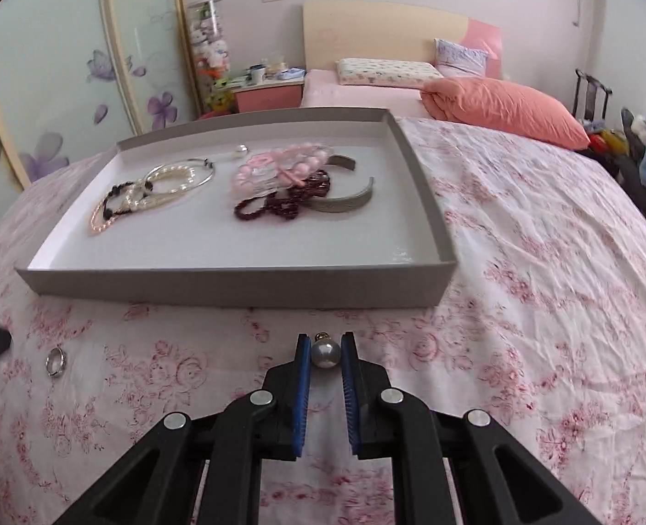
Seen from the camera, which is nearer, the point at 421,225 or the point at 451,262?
the point at 451,262

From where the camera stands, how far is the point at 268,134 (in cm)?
26.5

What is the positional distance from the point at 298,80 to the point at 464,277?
182.9 centimetres

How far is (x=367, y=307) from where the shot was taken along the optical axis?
0.446 ft

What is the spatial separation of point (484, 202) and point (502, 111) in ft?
3.08

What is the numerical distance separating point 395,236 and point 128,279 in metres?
0.16

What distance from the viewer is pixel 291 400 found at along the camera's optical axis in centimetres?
7.7

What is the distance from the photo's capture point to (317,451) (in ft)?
0.32

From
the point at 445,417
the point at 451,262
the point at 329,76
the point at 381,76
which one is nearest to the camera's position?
the point at 445,417

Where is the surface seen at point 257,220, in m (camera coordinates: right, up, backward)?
(-0.044, 0.028, -0.187)

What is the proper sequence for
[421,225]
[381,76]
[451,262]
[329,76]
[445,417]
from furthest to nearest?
[329,76] → [381,76] → [421,225] → [451,262] → [445,417]

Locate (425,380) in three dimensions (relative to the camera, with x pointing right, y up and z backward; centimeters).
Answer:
(4.6, -5.3, -11.4)

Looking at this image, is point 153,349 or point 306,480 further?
point 153,349

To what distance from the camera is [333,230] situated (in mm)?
178

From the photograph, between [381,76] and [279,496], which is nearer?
[279,496]

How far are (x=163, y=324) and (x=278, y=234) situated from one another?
0.09 m

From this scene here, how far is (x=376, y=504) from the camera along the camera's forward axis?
0.261 feet

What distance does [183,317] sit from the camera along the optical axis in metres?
0.14

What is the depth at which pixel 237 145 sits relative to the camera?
0.26m

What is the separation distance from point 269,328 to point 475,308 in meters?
0.11

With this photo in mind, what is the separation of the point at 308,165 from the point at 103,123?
1419mm

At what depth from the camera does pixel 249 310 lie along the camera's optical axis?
0.468 ft

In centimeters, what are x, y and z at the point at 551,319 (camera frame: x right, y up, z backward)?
(13.6, -3.3, -12.6)
